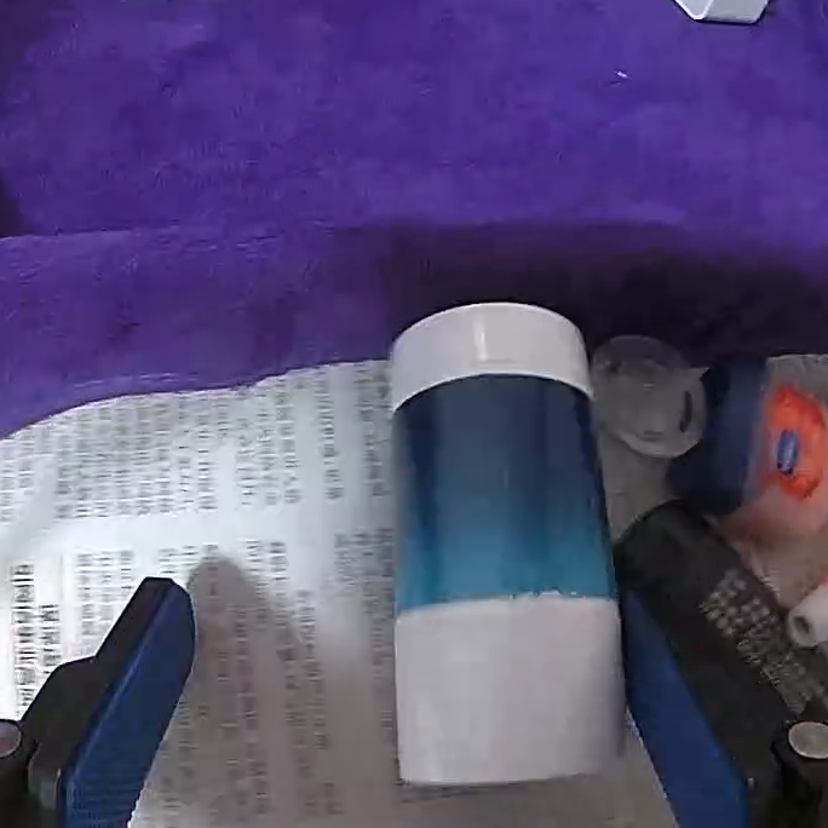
What does the blue-and-white canister measure across?
1.2 inches
